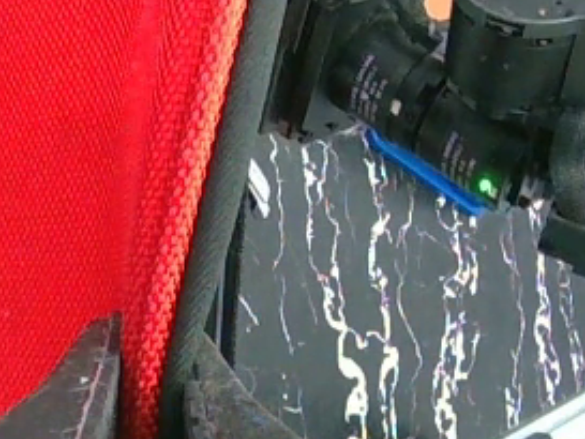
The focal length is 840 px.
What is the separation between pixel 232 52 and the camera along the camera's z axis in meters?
0.123

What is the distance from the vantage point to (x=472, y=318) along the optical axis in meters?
0.714

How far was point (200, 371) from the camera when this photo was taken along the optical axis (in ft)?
0.378

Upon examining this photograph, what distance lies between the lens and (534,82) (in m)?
0.342

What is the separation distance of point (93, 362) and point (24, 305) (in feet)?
0.158

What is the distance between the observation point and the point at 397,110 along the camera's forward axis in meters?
0.406

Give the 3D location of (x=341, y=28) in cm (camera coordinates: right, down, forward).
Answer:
(2.2, -9.1, 40.9)

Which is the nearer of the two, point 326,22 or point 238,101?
point 238,101

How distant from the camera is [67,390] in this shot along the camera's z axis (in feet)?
0.341

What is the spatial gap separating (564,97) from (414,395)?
361 millimetres

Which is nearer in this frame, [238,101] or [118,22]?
[238,101]

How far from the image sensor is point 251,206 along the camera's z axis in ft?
1.756

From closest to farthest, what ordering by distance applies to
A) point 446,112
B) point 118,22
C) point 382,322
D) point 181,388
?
point 181,388 < point 118,22 < point 446,112 < point 382,322

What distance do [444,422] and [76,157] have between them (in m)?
0.586

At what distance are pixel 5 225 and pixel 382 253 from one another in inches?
19.05

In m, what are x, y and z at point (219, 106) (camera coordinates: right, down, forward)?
(-0.011, -0.017, 0.123)

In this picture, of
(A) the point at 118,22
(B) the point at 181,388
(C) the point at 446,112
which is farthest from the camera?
(C) the point at 446,112

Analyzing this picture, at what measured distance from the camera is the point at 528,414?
2.549ft

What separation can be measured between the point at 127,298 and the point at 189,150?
0.076ft

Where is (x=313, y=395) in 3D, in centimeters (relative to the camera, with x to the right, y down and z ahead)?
(1.3, 11.9, 57.9)

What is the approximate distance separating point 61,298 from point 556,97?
253 mm

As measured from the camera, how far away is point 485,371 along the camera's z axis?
0.728 meters
